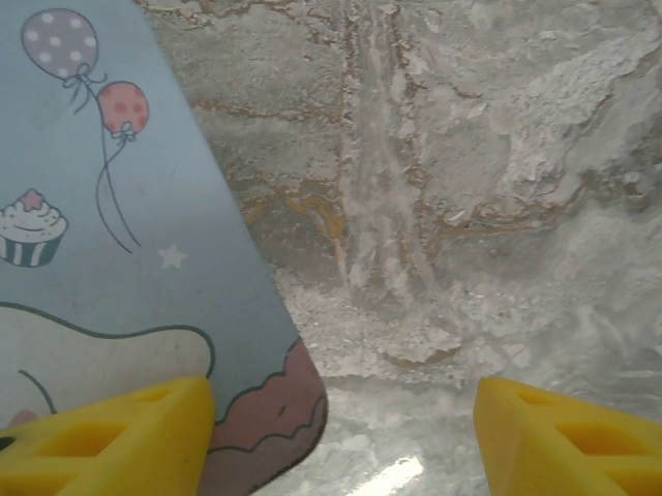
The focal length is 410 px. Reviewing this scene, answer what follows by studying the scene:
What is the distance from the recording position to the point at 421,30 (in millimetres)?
213

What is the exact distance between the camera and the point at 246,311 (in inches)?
3.88

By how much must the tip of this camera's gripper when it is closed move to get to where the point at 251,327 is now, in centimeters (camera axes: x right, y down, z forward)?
(-2.1, -1.5, 0.6)

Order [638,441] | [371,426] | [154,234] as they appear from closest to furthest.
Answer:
1. [638,441]
2. [154,234]
3. [371,426]

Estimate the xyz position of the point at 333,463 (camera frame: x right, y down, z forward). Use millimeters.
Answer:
(2, 95, 178)

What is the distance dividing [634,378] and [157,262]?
0.827 ft

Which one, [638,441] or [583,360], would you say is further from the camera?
[583,360]

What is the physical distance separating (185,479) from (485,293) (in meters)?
0.17

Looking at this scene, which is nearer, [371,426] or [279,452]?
[279,452]

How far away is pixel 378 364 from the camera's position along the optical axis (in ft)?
0.61

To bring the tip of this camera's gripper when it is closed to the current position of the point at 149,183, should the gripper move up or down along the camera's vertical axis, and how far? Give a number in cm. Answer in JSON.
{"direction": "up", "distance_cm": 5.0}

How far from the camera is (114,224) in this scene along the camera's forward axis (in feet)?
0.31

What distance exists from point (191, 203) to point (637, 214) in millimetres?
253

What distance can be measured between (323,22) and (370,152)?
6.9 cm

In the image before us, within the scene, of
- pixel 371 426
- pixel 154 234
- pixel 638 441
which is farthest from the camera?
pixel 371 426

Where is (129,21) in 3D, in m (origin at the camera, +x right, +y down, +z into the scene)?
(-0.048, -0.055, 0.097)

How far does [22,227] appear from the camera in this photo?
0.292 ft

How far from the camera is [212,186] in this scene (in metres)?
0.10

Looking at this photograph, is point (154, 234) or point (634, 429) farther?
point (154, 234)

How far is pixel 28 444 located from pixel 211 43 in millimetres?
172

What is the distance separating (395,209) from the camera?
198 millimetres

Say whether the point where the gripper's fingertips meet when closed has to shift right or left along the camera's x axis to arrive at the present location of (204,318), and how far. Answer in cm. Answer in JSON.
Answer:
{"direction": "left", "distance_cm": 3.2}

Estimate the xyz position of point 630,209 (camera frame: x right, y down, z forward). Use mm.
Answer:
(175, -23, 233)

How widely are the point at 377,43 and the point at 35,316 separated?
0.622 feet

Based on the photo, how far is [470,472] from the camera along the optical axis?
193 mm

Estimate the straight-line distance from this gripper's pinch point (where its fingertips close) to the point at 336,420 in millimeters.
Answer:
97

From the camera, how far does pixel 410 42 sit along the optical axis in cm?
21.1
